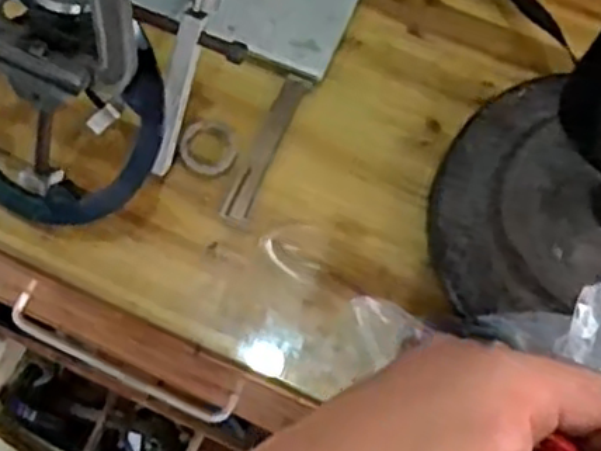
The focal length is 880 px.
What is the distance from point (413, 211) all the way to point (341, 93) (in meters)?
0.11

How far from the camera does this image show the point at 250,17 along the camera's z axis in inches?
28.04

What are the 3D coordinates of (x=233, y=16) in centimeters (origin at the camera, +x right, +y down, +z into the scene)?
(-5.4, -17.0, 70.8)

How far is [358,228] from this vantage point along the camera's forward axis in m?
0.69

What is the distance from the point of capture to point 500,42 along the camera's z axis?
75.8 cm

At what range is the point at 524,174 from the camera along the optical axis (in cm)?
64.4

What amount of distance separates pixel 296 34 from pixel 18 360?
70.7 centimetres

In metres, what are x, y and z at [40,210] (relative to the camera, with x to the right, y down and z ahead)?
(-0.193, -0.012, 0.650)

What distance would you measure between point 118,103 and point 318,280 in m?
0.20

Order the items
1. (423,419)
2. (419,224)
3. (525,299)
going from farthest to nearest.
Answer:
(419,224)
(525,299)
(423,419)

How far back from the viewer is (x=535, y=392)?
0.859 feet

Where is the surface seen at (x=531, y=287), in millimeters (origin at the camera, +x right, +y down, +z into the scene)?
(159, 42, 624)

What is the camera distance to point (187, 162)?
2.222 ft

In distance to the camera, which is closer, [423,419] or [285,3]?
[423,419]

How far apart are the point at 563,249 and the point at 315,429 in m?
0.40

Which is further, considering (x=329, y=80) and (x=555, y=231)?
(x=329, y=80)

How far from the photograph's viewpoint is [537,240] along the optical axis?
631 mm

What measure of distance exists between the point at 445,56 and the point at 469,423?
541mm

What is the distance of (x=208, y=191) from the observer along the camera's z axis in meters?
0.68

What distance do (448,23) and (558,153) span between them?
0.580 ft

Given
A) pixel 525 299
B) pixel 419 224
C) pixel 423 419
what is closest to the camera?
pixel 423 419

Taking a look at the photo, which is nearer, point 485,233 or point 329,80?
point 485,233

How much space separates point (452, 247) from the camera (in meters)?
0.64
